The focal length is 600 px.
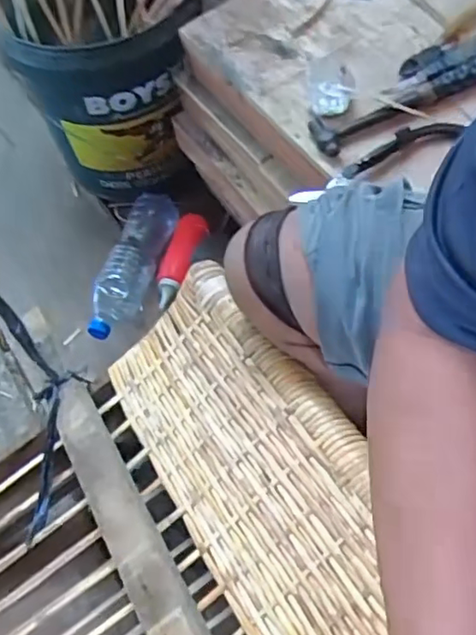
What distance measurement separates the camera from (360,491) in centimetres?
50.4

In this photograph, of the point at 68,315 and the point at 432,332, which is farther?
the point at 68,315

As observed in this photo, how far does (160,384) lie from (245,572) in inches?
9.02

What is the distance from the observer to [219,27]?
2.550 ft

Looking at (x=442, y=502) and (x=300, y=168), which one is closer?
(x=442, y=502)

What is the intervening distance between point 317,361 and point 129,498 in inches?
9.03

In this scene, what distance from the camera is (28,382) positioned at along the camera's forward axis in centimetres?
93.5

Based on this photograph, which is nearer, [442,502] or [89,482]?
[442,502]

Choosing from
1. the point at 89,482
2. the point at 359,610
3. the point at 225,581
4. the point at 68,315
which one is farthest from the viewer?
the point at 68,315

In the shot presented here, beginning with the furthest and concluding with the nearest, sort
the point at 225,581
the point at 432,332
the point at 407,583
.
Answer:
the point at 225,581, the point at 432,332, the point at 407,583

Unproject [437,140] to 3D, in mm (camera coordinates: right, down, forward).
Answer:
(217, -191, 656)

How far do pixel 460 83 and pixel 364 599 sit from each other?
0.540m

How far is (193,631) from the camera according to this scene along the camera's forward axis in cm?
50.6

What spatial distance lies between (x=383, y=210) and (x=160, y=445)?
33.0cm

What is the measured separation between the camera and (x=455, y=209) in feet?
0.801

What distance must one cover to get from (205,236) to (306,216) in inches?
17.14

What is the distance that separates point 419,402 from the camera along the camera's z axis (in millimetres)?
253

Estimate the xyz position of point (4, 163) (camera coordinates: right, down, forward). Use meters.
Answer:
(-0.407, -0.267, 1.061)

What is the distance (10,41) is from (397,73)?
49.5cm

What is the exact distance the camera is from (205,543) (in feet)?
1.843

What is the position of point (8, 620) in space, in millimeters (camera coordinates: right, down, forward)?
(-276, 364, 718)

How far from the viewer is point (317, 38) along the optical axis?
29.48 inches

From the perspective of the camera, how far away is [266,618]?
50.4 centimetres
